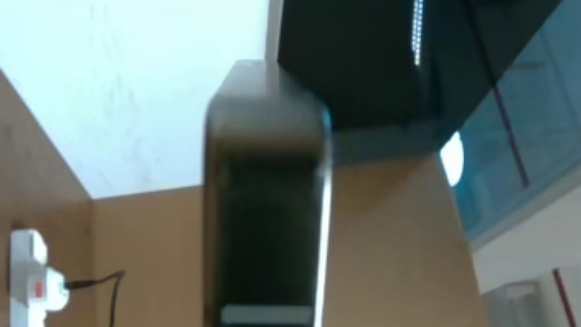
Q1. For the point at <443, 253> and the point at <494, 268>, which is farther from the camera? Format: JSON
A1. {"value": "point at <494, 268>"}

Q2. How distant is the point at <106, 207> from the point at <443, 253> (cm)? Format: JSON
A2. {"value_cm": 71.4}

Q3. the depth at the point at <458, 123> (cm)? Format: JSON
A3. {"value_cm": 113.8}

